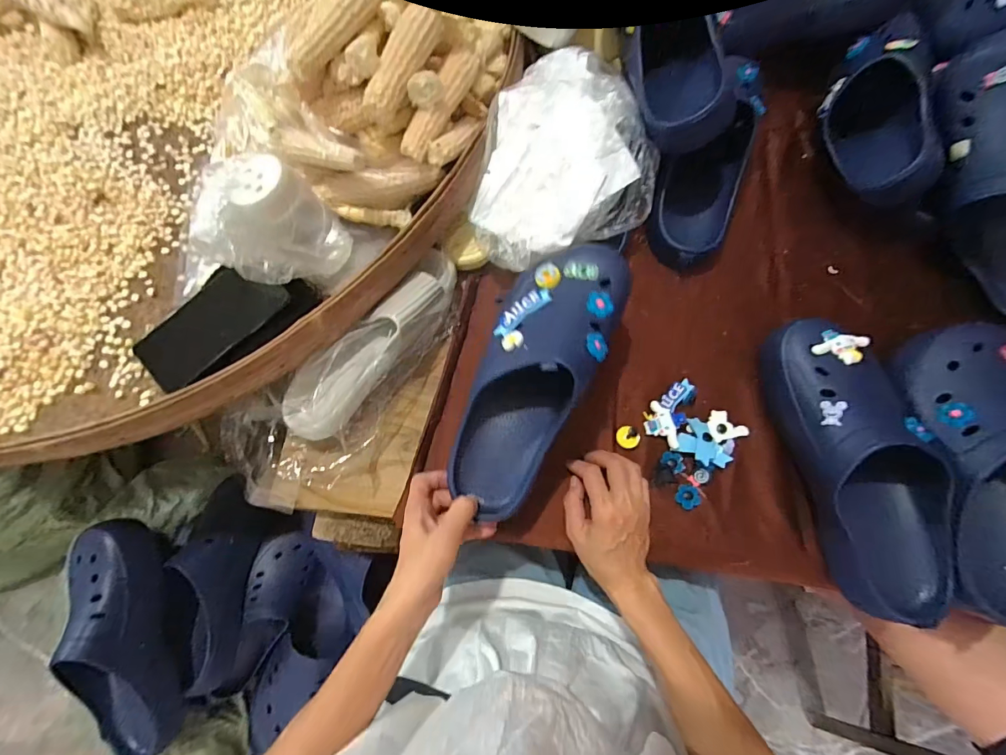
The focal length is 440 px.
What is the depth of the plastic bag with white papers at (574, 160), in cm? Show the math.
Edge pixels: (564, 47), (564, 248)
True span ≈ 24.4 cm
Apparent span = 248 − 47 = 201 px
Depth = focal length × true span ÷ apparent span = 440 × 24.4 ÷ 201 = 53.4 cm
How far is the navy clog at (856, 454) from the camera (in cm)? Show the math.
Edge pixels: (811, 318), (928, 627)
True span ≈ 32.2 cm
Apparent span = √((928 − 811)² + (627 − 318)²) = 330 px
Depth = focal length × true span ÷ apparent span = 440 × 32.2 ÷ 330 = 42.9 cm
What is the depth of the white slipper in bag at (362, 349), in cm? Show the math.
Edge pixels: (287, 428), (456, 281)
True span ≈ 25.1 cm
Apparent span = √((456 − 287)² + (428 − 281)²) = 224 px
Depth = focal length × true span ÷ apparent span = 440 × 25.1 ÷ 224 = 49.3 cm
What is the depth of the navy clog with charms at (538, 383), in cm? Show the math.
Edge pixels: (614, 247), (477, 520)
True span ≈ 29.6 cm
Apparent span = √((614 − 477)² + (520 − 247)²) = 305 px
Depth = focal length × true span ÷ apparent span = 440 × 29.6 ÷ 305 = 42.7 cm
